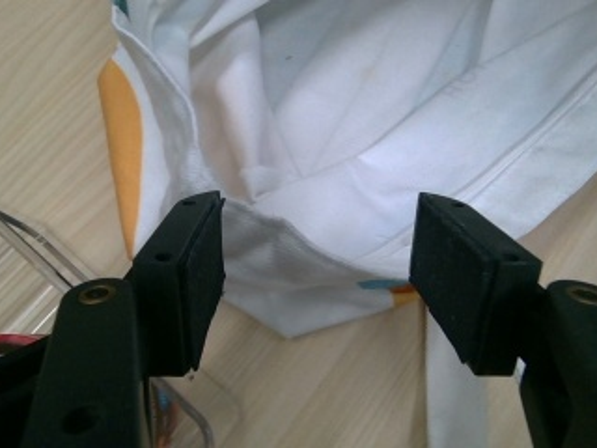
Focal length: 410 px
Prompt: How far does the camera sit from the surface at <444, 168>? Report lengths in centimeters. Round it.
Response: 20

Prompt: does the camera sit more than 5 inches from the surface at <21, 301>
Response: Yes

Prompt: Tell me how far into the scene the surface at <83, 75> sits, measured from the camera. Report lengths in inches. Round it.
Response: 10

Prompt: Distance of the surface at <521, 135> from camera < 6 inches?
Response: No

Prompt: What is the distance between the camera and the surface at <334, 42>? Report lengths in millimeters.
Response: 247

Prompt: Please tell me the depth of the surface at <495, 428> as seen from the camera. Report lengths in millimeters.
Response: 179

